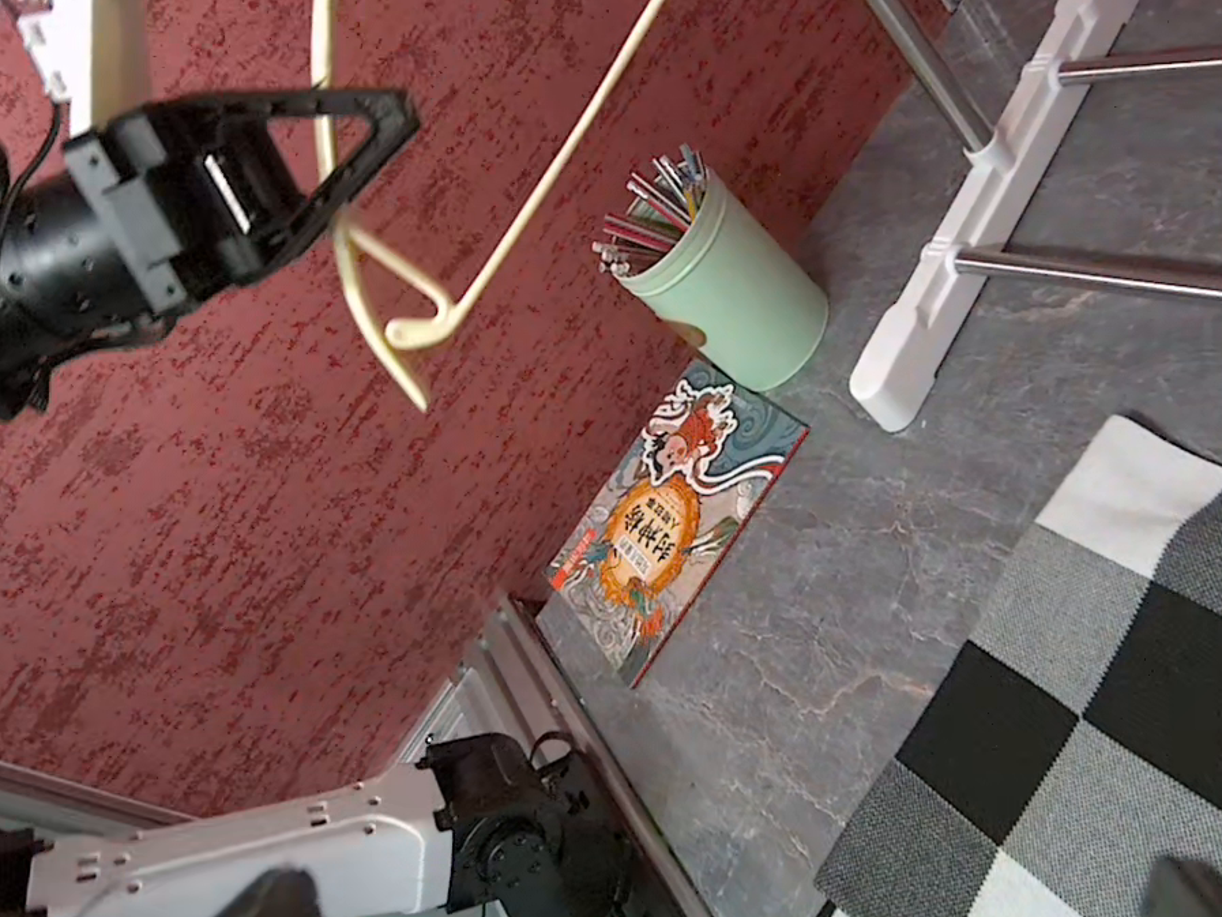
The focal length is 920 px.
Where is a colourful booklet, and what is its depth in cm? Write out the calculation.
Location: (676, 502)
Edges: (588, 631), (751, 391)
Span in the image = √((751 - 588)² + (631 - 391)²) = 290 px
Real span ≈ 23.2 cm
Depth = focal length · real span / span in the image = 920 · 23.2 / 290 = 73.6 cm
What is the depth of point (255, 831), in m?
0.486
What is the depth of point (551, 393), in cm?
84.2
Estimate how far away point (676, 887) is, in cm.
58.5
